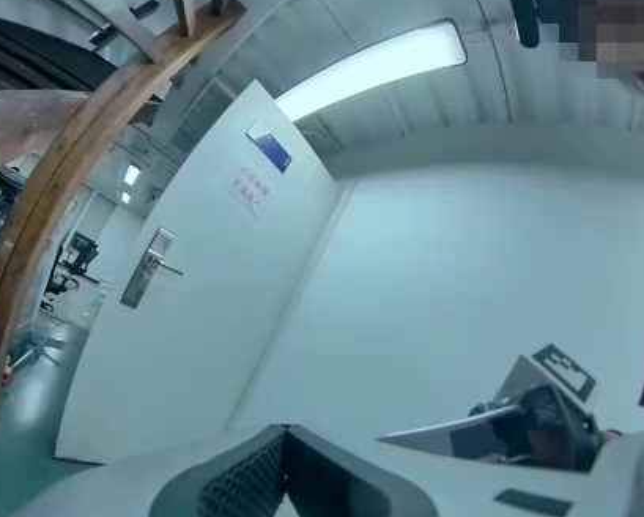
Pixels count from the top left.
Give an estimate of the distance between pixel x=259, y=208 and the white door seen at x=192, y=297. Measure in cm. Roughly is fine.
About 55 cm

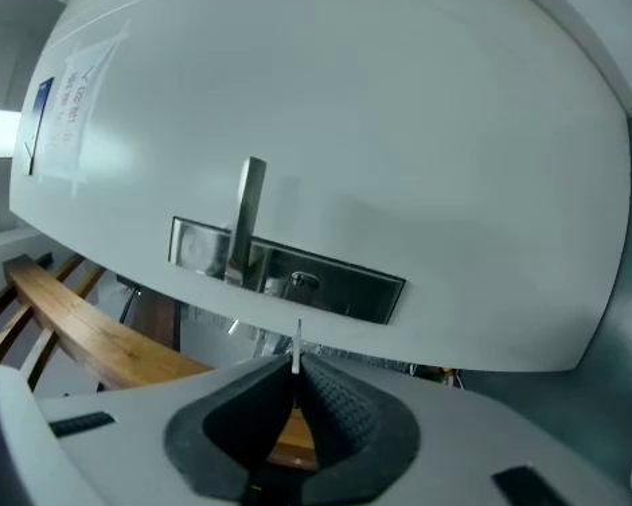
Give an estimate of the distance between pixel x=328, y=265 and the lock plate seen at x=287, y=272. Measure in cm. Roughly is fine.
About 6 cm

